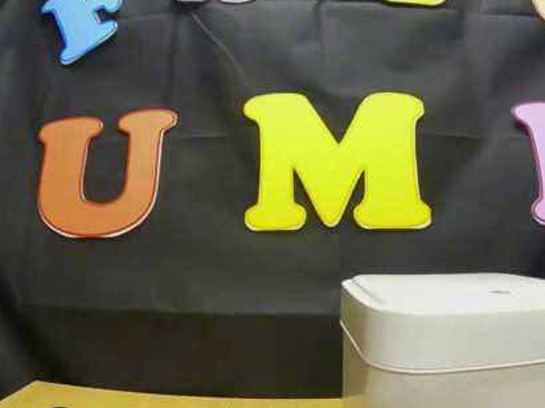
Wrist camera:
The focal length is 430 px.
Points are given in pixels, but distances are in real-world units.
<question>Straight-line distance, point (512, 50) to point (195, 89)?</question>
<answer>Around 68.2 cm.</answer>
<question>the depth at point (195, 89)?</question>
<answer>Around 80.9 cm.</answer>
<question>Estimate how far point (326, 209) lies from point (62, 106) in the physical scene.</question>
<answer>Around 58.8 cm.</answer>
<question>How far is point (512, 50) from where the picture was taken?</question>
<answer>Around 77.0 cm.</answer>
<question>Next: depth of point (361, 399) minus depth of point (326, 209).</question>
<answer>Around -49.6 cm.</answer>
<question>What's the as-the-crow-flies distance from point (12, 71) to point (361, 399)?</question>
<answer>Around 98.8 cm.</answer>
